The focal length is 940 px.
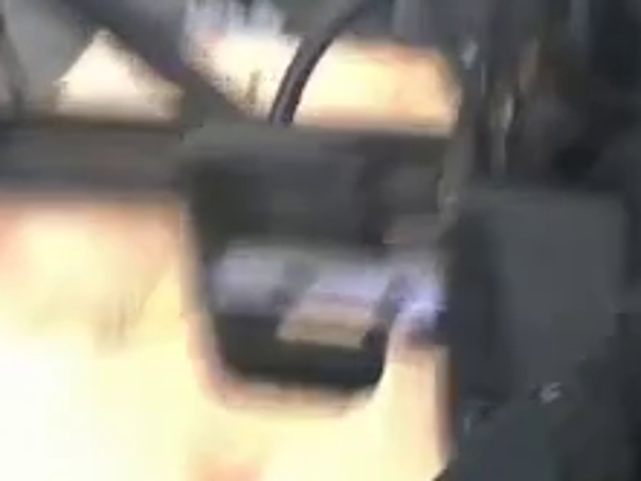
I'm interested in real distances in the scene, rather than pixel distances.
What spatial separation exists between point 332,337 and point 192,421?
29.2 centimetres

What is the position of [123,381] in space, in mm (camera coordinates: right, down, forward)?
(-91, 68, 487)

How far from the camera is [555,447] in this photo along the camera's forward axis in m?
0.083

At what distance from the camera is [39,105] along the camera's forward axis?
25.33 inches

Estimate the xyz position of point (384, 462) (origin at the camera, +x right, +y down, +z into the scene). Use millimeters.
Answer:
(29, 100, 427)

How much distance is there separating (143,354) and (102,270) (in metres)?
0.072

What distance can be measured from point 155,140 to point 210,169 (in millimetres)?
445

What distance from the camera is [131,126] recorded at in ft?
2.056

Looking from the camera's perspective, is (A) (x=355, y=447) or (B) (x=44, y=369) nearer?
(A) (x=355, y=447)

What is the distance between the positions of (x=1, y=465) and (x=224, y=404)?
3.82 inches

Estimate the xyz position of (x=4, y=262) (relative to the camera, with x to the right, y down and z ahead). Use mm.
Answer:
(-166, 13, 566)

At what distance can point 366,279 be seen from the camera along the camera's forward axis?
18.0cm

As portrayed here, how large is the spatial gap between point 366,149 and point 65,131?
1.582ft

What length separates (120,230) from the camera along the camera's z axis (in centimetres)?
57.7

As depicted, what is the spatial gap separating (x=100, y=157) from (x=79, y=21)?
11.1 centimetres

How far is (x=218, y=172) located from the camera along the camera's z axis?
0.582 feet

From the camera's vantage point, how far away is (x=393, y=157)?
0.572 ft

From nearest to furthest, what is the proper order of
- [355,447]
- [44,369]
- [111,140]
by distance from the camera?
[355,447] → [44,369] → [111,140]

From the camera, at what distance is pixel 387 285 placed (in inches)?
7.05

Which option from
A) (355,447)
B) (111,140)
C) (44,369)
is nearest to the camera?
(355,447)

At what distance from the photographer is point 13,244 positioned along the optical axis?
57.7cm
